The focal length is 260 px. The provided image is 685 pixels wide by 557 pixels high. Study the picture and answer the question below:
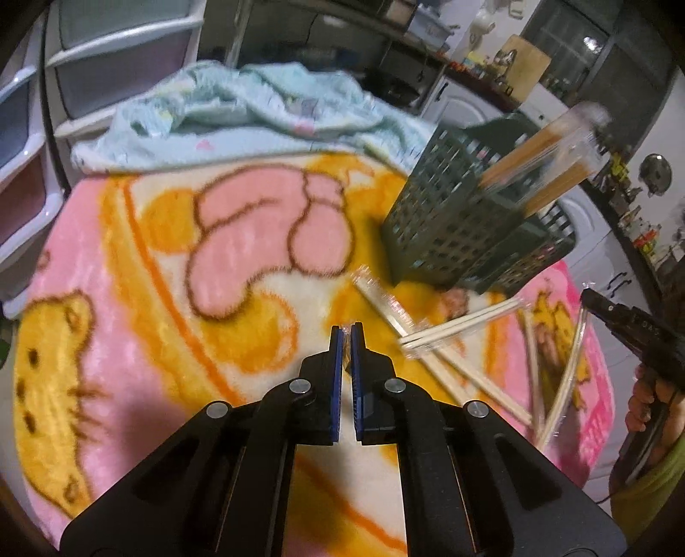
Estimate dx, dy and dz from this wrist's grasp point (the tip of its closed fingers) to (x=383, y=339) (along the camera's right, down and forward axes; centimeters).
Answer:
(3.0, 1.3, 5.3)

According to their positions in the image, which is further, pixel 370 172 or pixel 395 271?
pixel 370 172

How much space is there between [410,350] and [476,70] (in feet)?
6.377

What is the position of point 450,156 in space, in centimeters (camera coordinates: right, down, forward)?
(7.4, -7.9, 15.7)

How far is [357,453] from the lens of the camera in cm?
13.2

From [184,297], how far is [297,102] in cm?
29.1

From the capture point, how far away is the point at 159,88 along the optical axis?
25.5 centimetres

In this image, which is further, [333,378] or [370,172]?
[370,172]

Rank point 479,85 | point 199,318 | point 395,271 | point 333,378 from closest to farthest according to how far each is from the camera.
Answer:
1. point 333,378
2. point 199,318
3. point 395,271
4. point 479,85

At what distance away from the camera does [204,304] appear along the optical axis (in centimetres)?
15.2

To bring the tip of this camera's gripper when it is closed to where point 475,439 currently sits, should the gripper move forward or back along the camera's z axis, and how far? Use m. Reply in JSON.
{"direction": "back", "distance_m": 0.078}

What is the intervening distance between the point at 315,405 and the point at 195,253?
14.7 centimetres

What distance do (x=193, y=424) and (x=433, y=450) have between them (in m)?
0.063

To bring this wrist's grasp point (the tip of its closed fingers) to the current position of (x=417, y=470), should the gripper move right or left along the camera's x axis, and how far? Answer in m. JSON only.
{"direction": "right", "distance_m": 0.017}

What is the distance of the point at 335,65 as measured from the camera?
690mm

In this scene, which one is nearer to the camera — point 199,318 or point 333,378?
point 333,378

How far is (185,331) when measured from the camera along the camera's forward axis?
0.452 ft

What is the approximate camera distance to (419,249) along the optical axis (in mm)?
190

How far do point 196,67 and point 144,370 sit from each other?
49.7 cm

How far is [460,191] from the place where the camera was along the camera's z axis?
148 mm

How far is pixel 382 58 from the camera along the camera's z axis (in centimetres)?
116.2

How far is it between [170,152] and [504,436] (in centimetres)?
31.1

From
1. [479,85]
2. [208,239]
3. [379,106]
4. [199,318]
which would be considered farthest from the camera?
[479,85]

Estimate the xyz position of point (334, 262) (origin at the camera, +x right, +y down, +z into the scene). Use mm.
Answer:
(-6, -9, 207)

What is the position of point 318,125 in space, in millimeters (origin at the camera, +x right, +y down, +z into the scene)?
(-28, -177, 283)

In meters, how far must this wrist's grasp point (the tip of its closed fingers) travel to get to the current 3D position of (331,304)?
0.056

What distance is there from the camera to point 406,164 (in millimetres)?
326
